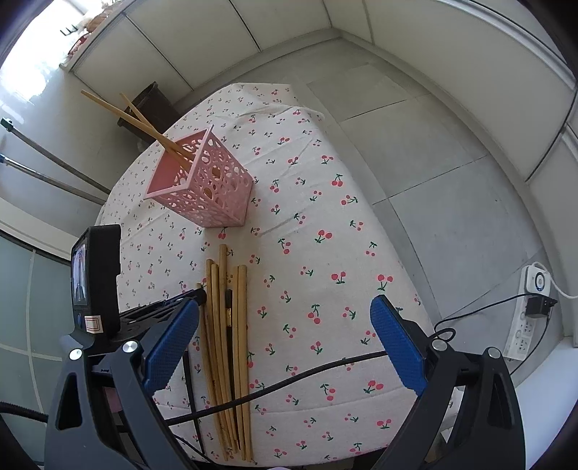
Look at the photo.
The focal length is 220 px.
**I'd like the distance from the camera to the spot at [408, 363].
A. 13.3 centimetres
B. 26.6 centimetres
C. 6.7 centimetres
D. 3.4 centimetres**
C.

**Which of these two is further from the camera: the spot at [156, 365], the spot at [348, 366]?
A. the spot at [156, 365]
B. the spot at [348, 366]**
B.

**How far from the spot at [408, 363] is the spot at [278, 422]?
A. 18.1 centimetres
B. 11.8 centimetres**
A.

**I'd like the distance from the camera to the spot at [456, 328].
A. 33.0 centimetres
B. 88.7 centimetres
C. 54.1 centimetres
D. 145.5 centimetres**
A.

